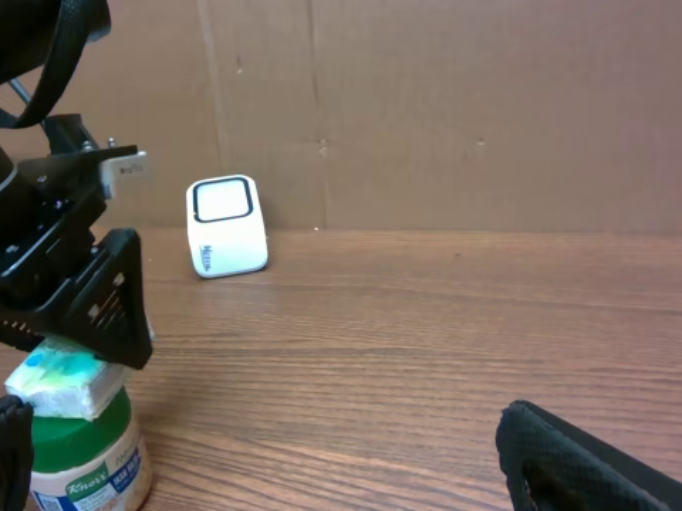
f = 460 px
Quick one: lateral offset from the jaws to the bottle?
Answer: Around 10.2 cm to the left.
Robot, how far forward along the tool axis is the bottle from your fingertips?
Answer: Roughly 10.3 cm ahead of the tips.
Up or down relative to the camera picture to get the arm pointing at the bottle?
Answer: Looks like down.
